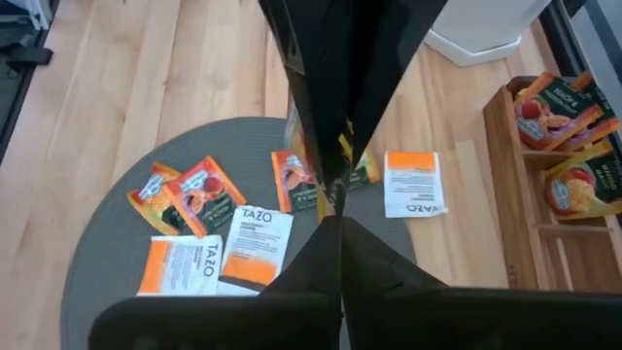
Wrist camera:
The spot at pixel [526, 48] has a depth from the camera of 423 mm.
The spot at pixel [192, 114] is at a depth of 406 mm.
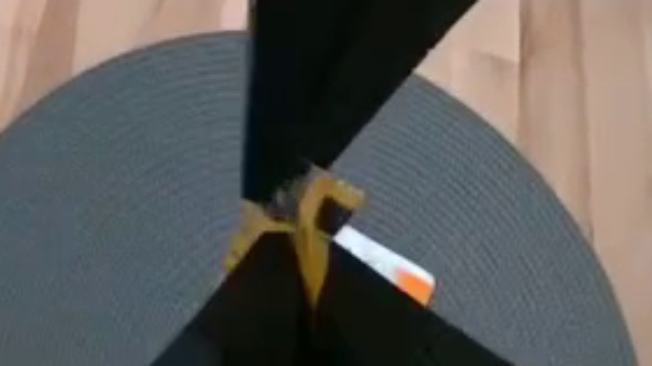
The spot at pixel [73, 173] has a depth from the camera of 345 mm.
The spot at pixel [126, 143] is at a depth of 359 mm.
